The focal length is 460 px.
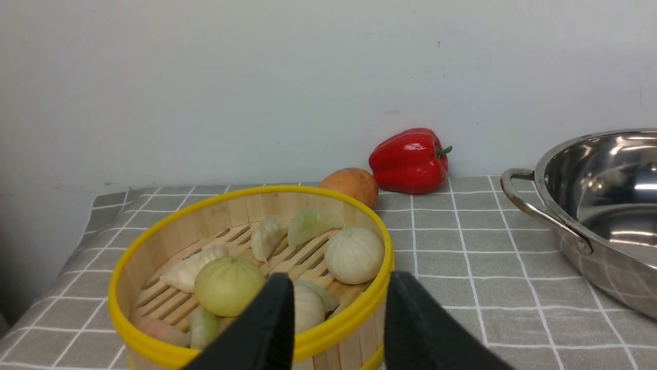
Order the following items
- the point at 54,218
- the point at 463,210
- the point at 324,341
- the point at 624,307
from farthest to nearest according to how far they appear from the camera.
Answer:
1. the point at 54,218
2. the point at 463,210
3. the point at 624,307
4. the point at 324,341

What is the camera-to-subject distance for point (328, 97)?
0.557m

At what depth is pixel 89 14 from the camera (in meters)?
0.526

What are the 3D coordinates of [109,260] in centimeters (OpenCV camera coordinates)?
(-22.9, 7.2, 48.1)

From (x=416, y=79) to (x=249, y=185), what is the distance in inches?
9.71

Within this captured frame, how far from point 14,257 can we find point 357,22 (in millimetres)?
618

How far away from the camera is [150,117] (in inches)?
22.98

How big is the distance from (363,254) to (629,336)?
20.4 cm

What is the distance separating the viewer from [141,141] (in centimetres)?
60.0

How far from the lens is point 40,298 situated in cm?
43.7

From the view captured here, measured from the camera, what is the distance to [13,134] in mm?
605

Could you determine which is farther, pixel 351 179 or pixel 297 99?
pixel 297 99

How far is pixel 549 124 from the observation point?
560 mm

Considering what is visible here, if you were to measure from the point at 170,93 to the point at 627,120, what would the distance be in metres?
0.549

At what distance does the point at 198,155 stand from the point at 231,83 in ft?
0.361

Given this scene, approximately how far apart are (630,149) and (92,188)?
0.653 m

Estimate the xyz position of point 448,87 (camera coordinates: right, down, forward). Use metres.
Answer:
(0.138, -0.121, 0.543)

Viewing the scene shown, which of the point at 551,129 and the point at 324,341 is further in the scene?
the point at 551,129

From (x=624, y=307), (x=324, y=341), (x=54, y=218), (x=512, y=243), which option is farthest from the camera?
(x=54, y=218)

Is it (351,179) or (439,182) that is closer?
(351,179)

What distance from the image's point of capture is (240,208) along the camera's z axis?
0.456m

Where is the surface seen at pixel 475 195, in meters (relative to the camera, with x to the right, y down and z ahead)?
(0.167, 0.006, 0.538)

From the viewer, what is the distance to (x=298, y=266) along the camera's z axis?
0.404 m
